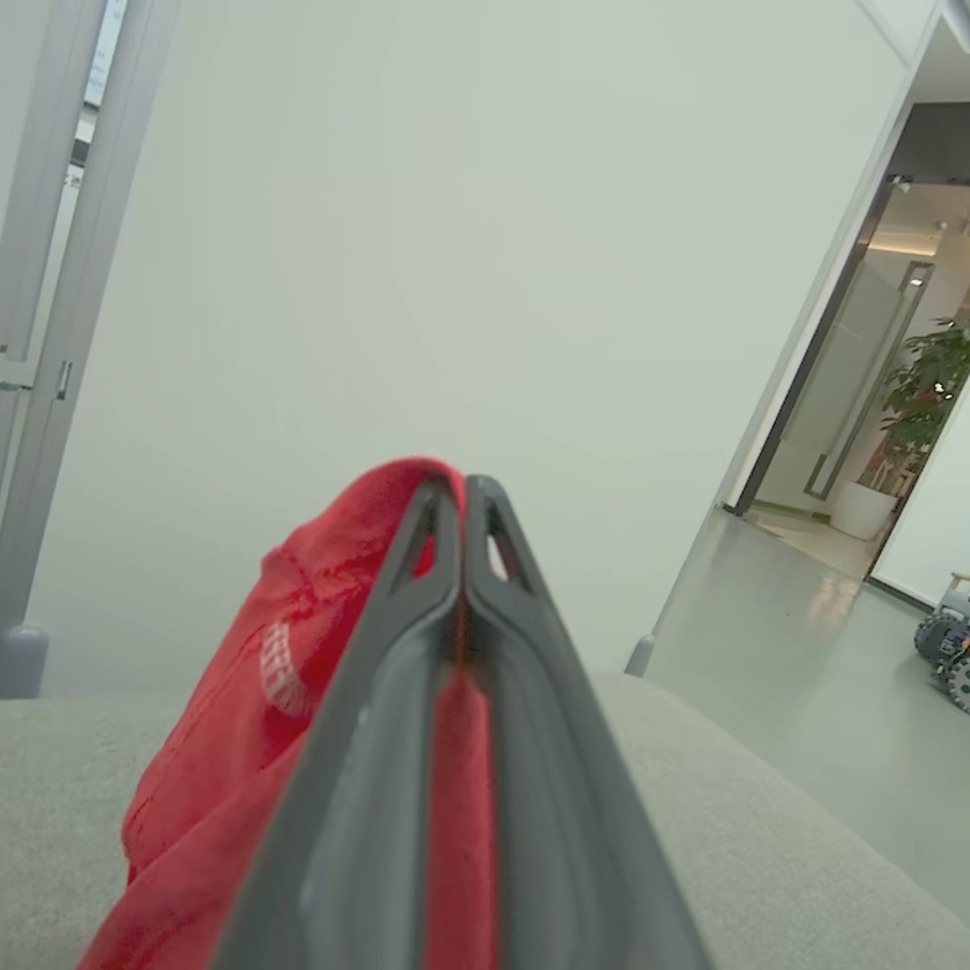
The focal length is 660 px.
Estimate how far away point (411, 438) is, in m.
0.767
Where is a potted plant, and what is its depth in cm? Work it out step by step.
Pixel: (927, 381)
Opposite edges: (849, 534), (954, 319)
Apparent span = √((954 - 849)² + (534 - 319)²) = 239 px
Actual span ≈ 128.6 cm
Depth = focal length × actual span / apparent span = 660 × 128.6 / 239 = 355.1 cm
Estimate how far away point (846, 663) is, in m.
2.244
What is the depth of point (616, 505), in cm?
99.8
